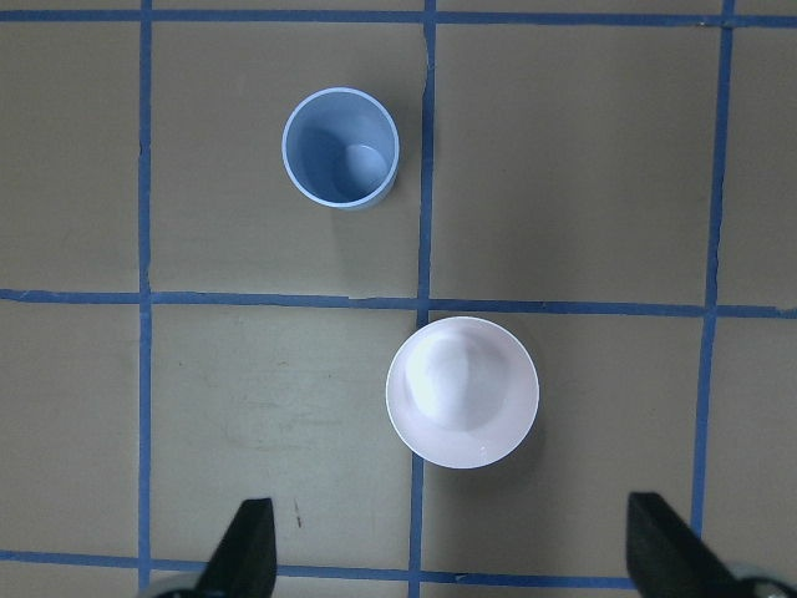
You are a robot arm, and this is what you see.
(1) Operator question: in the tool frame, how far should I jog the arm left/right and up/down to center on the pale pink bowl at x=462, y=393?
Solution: 1.4 in to the right, 2.2 in down.
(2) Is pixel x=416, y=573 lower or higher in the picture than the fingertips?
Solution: Lower.
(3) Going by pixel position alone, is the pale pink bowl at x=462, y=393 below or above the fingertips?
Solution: Above.
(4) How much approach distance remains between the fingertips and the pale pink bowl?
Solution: Roughly 12.5 in.
